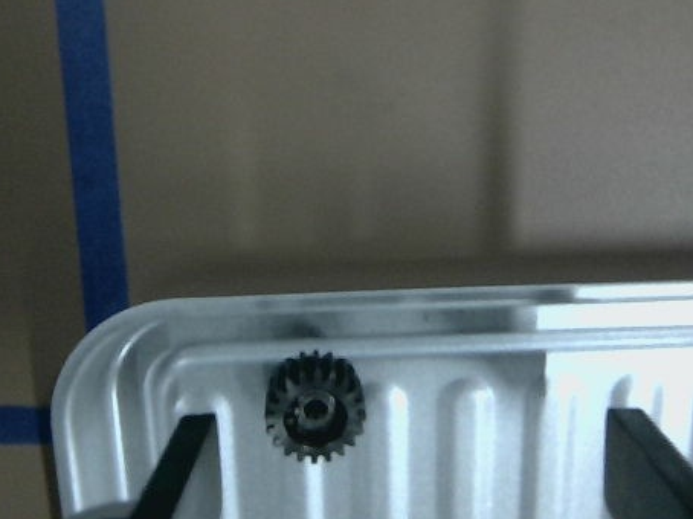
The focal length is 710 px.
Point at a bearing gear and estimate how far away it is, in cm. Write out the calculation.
Pixel: (313, 403)
Edge pixels: (315, 351), (315, 461)
Span in the image = 461 − 351 = 110 px
Real span ≈ 2.2 cm
Distance = focal length × real span ÷ span in the image = 710 × 2.2 ÷ 110 = 14.2 cm
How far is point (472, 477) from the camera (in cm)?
16.8
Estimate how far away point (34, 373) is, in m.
0.162
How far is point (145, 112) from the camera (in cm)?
15.0
